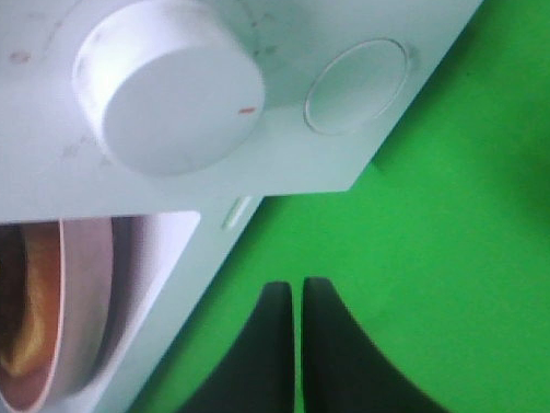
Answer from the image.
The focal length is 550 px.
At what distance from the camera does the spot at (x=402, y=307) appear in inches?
The camera is 7.9 inches from the spot at (x=402, y=307).
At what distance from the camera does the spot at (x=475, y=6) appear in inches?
The camera is 5.5 inches from the spot at (x=475, y=6).
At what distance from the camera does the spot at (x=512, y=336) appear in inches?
The camera is 6.6 inches from the spot at (x=512, y=336).
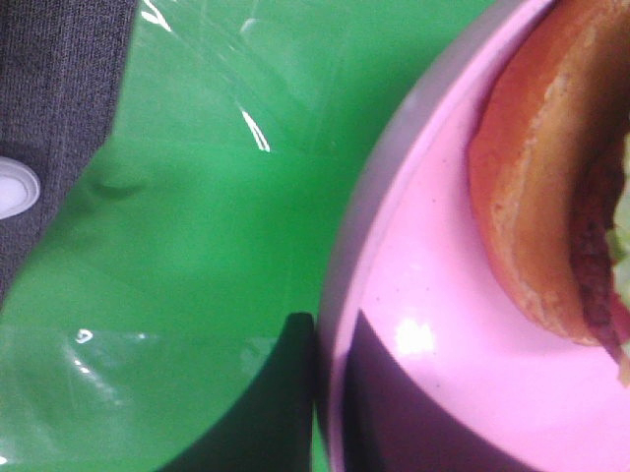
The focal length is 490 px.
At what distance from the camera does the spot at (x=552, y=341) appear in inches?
The camera is 5.9 inches from the spot at (x=552, y=341).
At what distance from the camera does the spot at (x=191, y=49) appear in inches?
The camera is 7.0 inches from the spot at (x=191, y=49).
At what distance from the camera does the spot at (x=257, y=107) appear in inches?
The camera is 7.6 inches from the spot at (x=257, y=107).
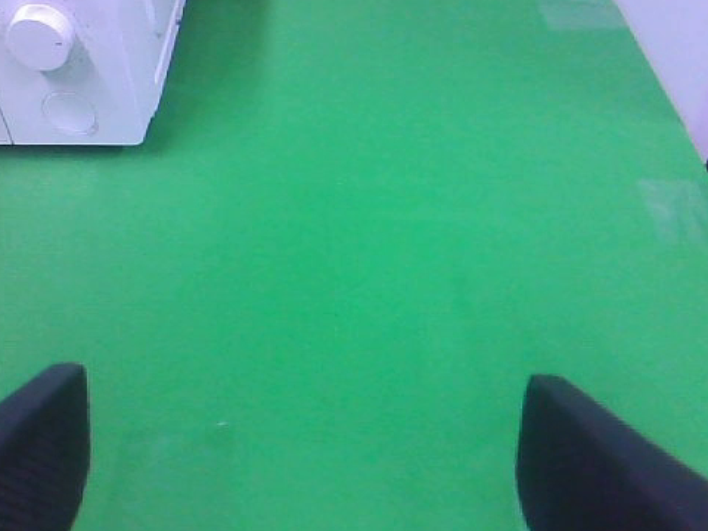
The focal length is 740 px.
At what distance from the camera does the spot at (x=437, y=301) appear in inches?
The camera is 17.6 inches from the spot at (x=437, y=301).
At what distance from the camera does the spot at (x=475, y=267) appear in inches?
The camera is 18.4 inches from the spot at (x=475, y=267).
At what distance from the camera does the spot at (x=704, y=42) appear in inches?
The camera is 22.3 inches from the spot at (x=704, y=42).
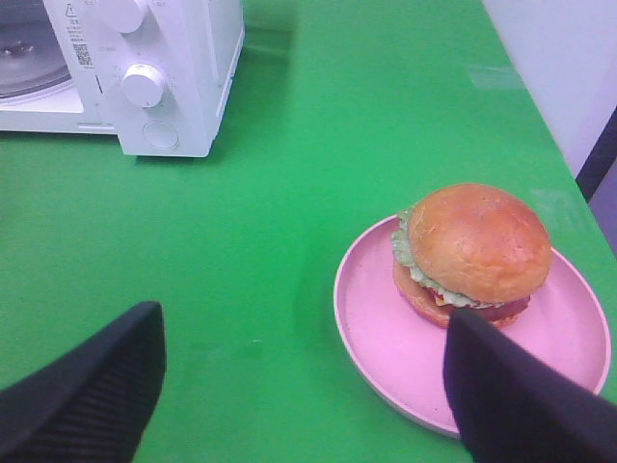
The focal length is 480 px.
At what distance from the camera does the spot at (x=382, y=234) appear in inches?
The camera is 17.2 inches from the spot at (x=382, y=234).
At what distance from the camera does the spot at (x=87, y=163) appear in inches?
The camera is 20.5 inches from the spot at (x=87, y=163).
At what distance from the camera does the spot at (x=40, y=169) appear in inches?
The camera is 20.2 inches from the spot at (x=40, y=169).
